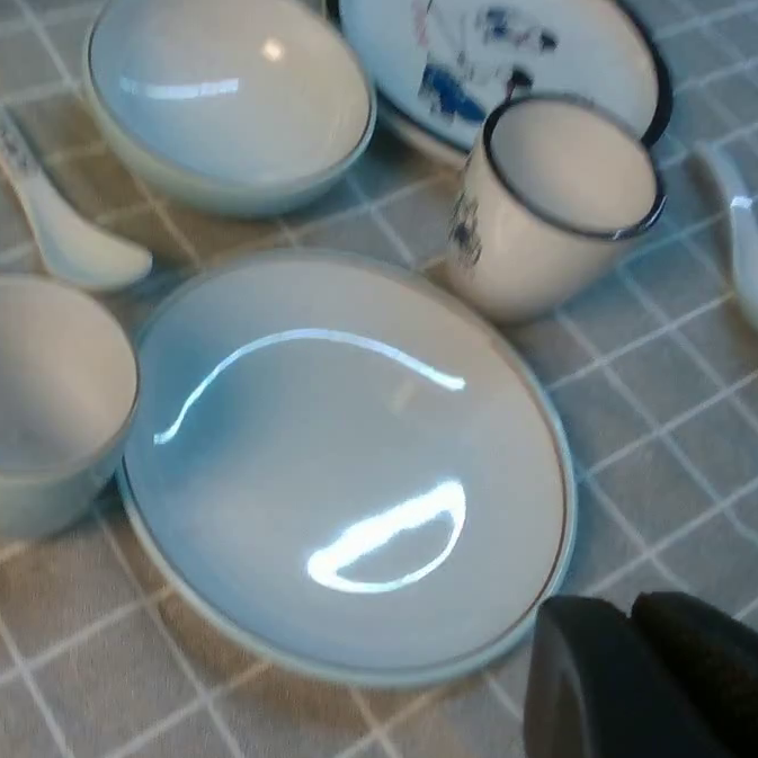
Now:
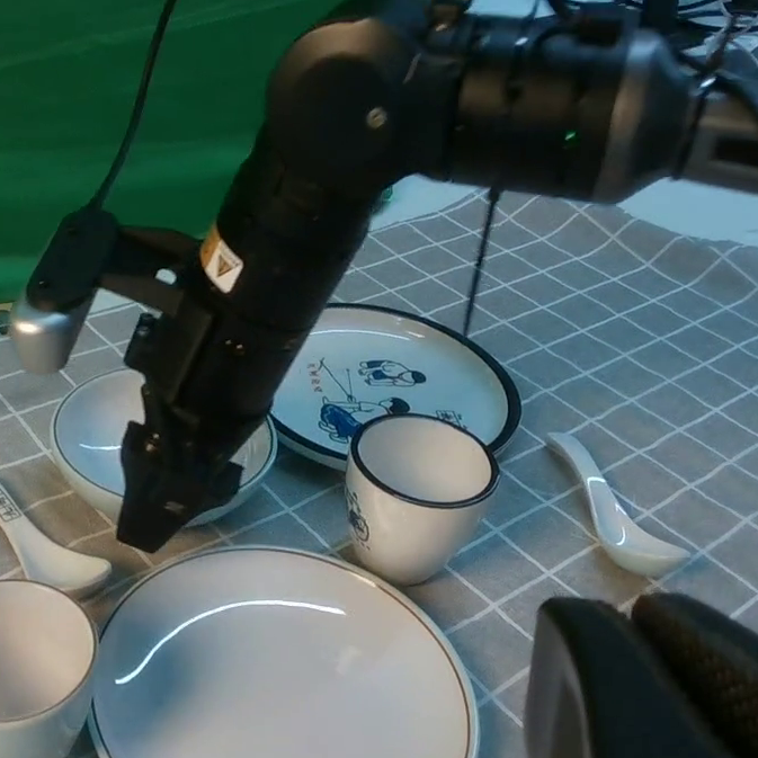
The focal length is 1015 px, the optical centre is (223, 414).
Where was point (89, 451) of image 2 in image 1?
[130, 89]
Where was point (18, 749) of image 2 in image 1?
[31, 501]
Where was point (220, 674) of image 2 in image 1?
[276, 413]
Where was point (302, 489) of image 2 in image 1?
[387, 177]
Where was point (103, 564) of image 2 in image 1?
[140, 255]
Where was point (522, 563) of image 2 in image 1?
[640, 311]
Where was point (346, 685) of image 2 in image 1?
[423, 443]
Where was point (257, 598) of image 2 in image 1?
[328, 321]
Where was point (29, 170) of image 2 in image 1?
out of view
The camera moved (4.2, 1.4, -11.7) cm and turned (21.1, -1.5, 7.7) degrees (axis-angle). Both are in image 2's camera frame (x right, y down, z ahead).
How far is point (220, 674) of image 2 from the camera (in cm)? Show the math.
In image 1: (276, 413)
Lens distortion: small
Corrected for the turn = (276, 413) rotated by (-21.1, 1.5, -7.7) degrees = (333, 794)
Shift in y = 794 - 674 = 120 px
Pixels from centre = 794 - 414 = 380 px
Depth = (focal length * move down - pixels from centre * move ahead) / shift = (1015 * 1.4 - 380 * (-11.7)) / 120 = (1421 - (-4446)) / 120 = 5867 / 120 = 48.9 cm
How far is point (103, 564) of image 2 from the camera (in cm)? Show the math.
In image 1: (140, 255)
Lens distortion: small
Corrected for the turn = (140, 255) rotated by (-21.1, 1.5, -7.7) degrees = (171, 643)
Shift in y = 643 - 564 = 79 px
Pixels from centre = 643 - 414 = 229 px
Depth = (focal length * move down - pixels from centre * move ahead) / shift = (1015 * 1.4 - 229 * (-11.7)) / 79 = (1421 - (-2679.3)) / 79 = 4100.3 / 79 = 51.9 cm
